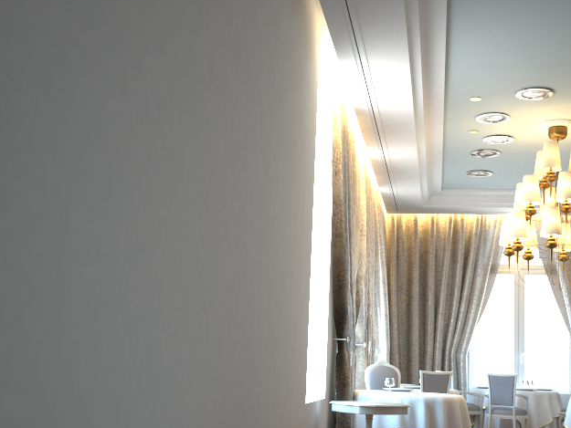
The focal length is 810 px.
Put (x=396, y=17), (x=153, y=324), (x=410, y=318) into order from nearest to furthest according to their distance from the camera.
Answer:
(x=153, y=324) < (x=396, y=17) < (x=410, y=318)

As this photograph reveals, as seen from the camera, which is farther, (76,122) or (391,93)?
(391,93)

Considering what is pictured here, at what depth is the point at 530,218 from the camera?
1002cm

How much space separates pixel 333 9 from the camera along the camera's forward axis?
22.3ft

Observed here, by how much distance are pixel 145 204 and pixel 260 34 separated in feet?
8.10

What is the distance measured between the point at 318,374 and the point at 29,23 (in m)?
6.95

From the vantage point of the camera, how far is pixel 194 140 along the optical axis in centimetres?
406

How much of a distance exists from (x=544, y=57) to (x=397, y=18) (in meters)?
2.14

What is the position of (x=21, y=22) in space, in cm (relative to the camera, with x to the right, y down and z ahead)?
(-76, -55, 241)

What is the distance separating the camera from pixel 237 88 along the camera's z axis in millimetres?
4900

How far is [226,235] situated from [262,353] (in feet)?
4.32

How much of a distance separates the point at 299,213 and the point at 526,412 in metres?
7.34

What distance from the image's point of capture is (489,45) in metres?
8.03

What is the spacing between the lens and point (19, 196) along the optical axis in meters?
2.38

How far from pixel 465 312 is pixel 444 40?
804 cm

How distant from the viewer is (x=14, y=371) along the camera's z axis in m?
2.34

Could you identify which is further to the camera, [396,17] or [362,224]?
[362,224]

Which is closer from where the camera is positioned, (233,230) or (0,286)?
(0,286)

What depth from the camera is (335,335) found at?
31.8 ft

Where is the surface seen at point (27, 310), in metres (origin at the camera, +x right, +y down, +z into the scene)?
(-0.77, 0.29, 2.42)

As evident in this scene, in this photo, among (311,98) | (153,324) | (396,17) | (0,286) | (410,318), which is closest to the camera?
(0,286)

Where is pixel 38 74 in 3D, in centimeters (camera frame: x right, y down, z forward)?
(-75, -42, 250)

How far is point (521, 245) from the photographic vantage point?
9.89 metres
